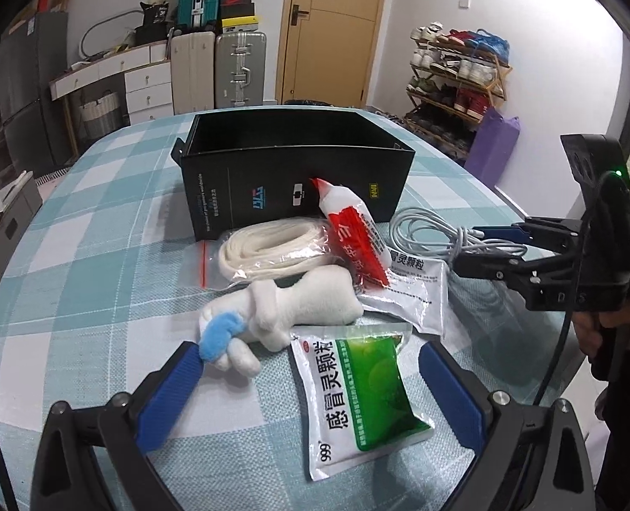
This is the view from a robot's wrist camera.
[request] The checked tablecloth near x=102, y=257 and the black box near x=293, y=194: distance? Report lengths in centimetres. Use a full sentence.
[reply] The checked tablecloth near x=102, y=257 and the black box near x=293, y=194 sit about 16.8 cm from each other.
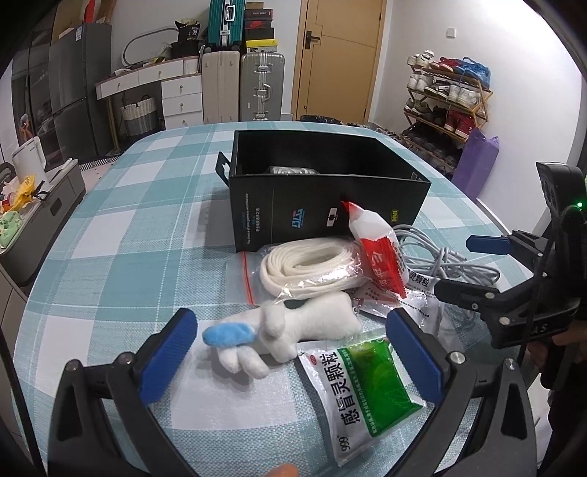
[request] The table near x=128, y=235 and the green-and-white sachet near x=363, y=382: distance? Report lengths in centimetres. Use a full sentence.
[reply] The table near x=128, y=235 and the green-and-white sachet near x=363, y=382 sit about 24.7 cm from each other.
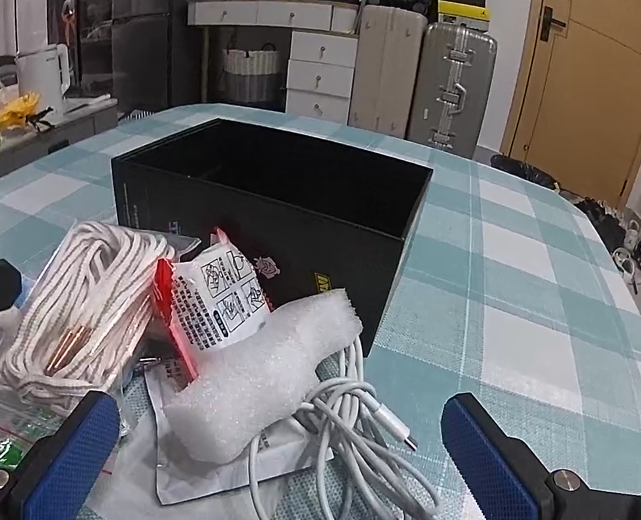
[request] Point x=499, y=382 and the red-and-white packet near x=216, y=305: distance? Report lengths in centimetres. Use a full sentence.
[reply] Point x=499, y=382 and the red-and-white packet near x=216, y=305 sit about 16.3 cm from each other.
